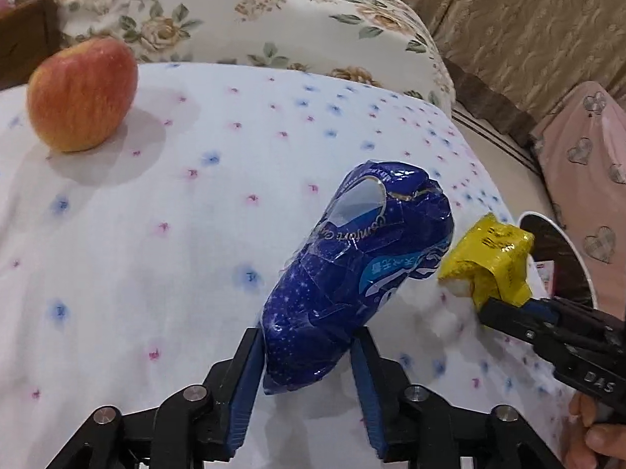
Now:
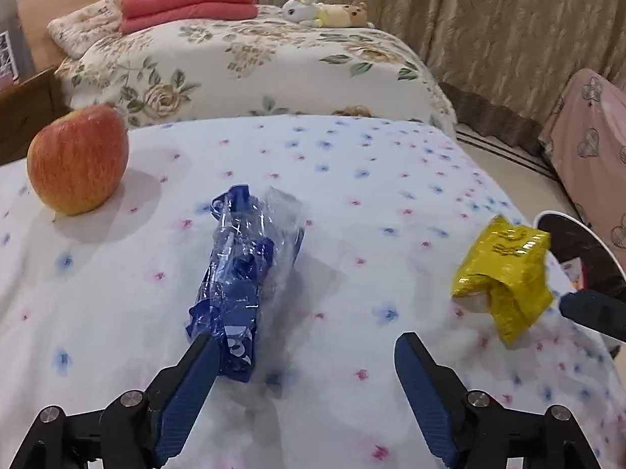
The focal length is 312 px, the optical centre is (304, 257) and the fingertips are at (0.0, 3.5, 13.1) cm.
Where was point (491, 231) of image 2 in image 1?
[482, 225]
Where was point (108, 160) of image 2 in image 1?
[117, 99]
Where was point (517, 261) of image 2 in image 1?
[503, 254]
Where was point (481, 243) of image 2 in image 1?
[471, 234]
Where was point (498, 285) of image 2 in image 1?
[483, 274]
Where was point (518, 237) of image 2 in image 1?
[505, 234]
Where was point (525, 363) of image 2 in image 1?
[495, 352]
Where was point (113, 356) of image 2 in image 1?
[113, 313]
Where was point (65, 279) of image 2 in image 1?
[60, 224]
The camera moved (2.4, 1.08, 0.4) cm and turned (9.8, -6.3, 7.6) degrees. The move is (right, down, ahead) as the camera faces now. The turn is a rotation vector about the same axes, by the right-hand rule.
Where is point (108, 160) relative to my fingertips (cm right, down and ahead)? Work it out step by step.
Same point in image 1: (117, 99)
Lens distortion: too large to triangulate
Depth by eye ~ 18.6 cm
Right of the camera ~ -14.3 cm
Down from the camera ~ -7.1 cm
From the fingertips = (right, down, depth) - fingertips = (-14.3, -7.1, 18.6) - (0.0, 3.5, 13.1) = (-14.3, -10.6, 5.5) cm
Would the fingertips close on that exact spot? no
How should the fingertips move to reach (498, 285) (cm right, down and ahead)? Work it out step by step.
Same point in image 1: (483, 274)
Lens distortion: significant, but it mostly cancels in the depth
Corrected for the turn = (483, 274) rotated by (-9.8, 6.3, -7.6) degrees = (540, 303)
Parallax in x = 540 - 498 = 42 px
Pixels from centre = 540 - 304 = 236 px
Depth = (focal length * move right - pixels from centre * move ahead) / parallax = (312 * 2.4 - 236 * 0.4) / 42 = (748.8 - 94.4) / 42 = 654.4 / 42 = 15.6 cm
Right of the camera ~ 11.3 cm
Down from the camera ~ 1.6 cm
From the fingertips = (right, down, depth) - fingertips = (11.3, 1.6, 15.6) - (0.0, 3.5, 13.1) = (11.3, -1.9, 2.5) cm
Would the fingertips close on that exact spot? no
